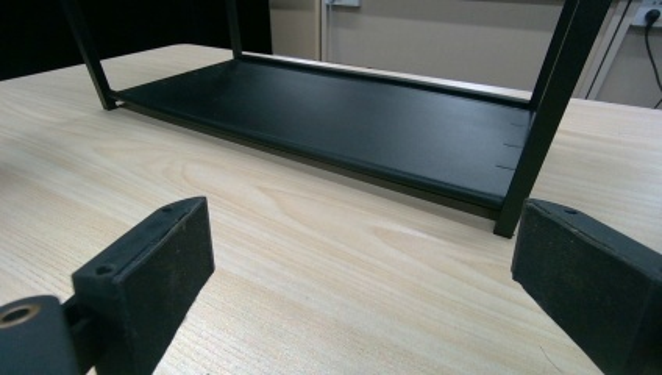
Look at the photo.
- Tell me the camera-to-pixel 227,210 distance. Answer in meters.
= 0.25
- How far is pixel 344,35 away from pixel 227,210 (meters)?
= 1.61
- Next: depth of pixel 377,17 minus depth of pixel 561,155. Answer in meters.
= 1.20
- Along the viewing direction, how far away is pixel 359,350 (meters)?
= 0.16
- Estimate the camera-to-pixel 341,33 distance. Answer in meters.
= 1.66
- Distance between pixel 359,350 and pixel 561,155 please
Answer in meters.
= 0.30
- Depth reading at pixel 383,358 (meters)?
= 0.16
